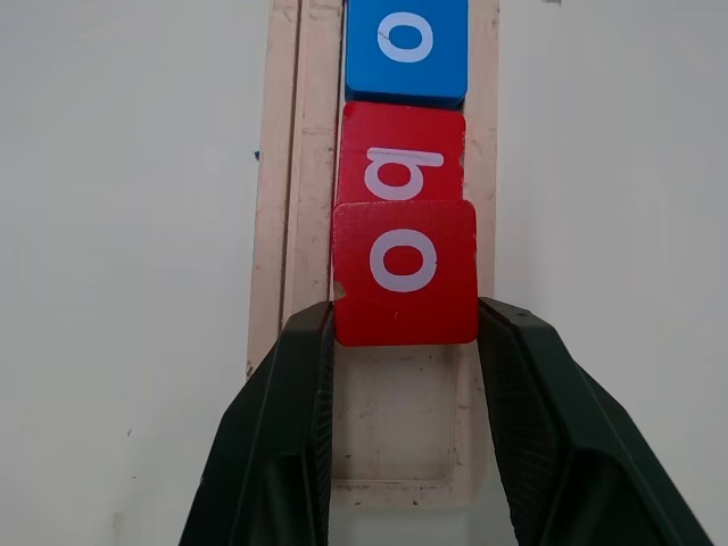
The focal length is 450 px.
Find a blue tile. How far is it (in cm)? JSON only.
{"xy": [405, 44], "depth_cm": 11.6}
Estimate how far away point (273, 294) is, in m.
0.115
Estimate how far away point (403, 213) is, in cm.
9.4
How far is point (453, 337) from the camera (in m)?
0.091
